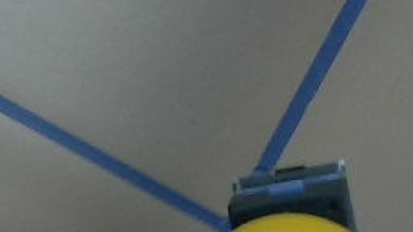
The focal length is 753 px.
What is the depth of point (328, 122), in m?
0.42
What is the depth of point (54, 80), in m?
0.45
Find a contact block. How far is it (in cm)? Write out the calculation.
Location: (287, 193)
Opposite edges: (230, 196), (350, 196)
Apparent size = 350 - 230 = 120 px
True size ≈ 3.1 cm
Depth = focal length * true size / apparent size = 753 * 3.1 / 120 = 19.5 cm
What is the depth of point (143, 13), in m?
0.43
